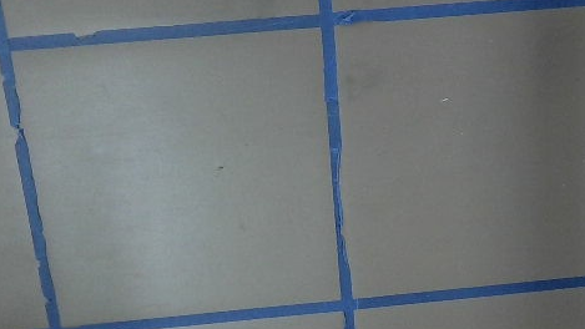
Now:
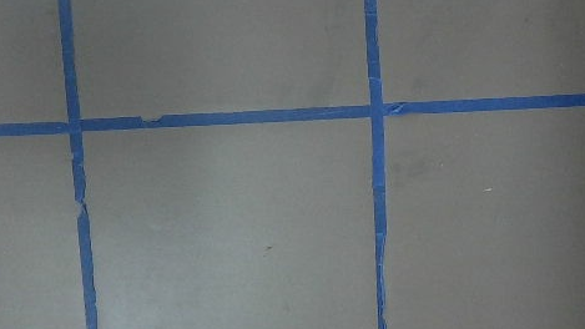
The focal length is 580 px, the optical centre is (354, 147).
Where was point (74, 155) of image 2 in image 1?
[4, 76]
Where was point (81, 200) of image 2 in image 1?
[17, 124]
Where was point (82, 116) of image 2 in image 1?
[10, 35]
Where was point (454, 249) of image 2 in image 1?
[411, 162]
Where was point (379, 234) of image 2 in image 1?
[334, 150]
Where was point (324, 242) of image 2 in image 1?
[278, 159]
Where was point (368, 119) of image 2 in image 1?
[318, 29]
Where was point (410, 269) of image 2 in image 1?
[367, 184]
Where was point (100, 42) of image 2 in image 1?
out of view
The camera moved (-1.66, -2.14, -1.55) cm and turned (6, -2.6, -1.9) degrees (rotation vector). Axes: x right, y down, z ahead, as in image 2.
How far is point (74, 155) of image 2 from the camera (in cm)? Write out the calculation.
Match in image 1: (4, 76)
Lens distortion: small
Without the rotation = (4, 76) rotated by (-6, 2.6, 1.9) degrees = (43, 127)
Parallax in x = 43 − 74 = -31 px
Pixels from centre = 43 − 354 = -311 px
Depth = (focal length × move right − pixels from centre × move ahead) ÷ parallax = (580 × (-1.66) − (-311) × (-1.55)) ÷ (-31) = (-962.8 − 482.05) ÷ (-31) = -1444.85 ÷ (-31) = 46.6 cm
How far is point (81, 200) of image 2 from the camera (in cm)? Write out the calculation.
Match in image 1: (17, 124)
Lens distortion: small
Without the rotation = (17, 124) rotated by (-6, 2.6, 1.9) degrees = (51, 174)
Parallax in x = 51 − 81 = -30 px
Pixels from centre = 51 − 354 = -303 px
Depth = (focal length × move right − pixels from centre × move ahead) ÷ parallax = (580 × (-1.66) − (-303) × (-1.55)) ÷ (-30) = (-962.8 − 469.65) ÷ (-30) = -1432.45 ÷ (-30) = 47.7 cm
